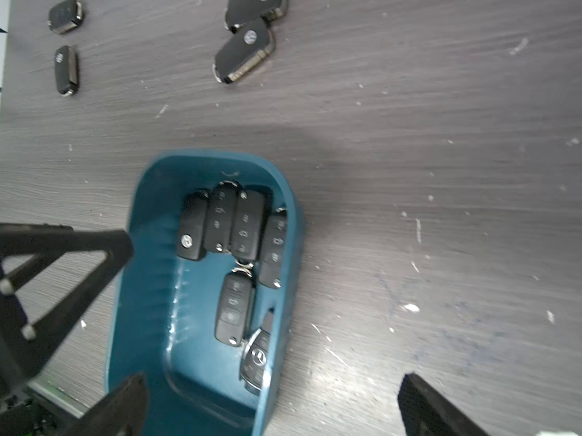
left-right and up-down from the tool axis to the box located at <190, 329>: Left by 3.9 inches and down by 4.9 inches.
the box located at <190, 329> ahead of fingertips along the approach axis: 6.0 inches.
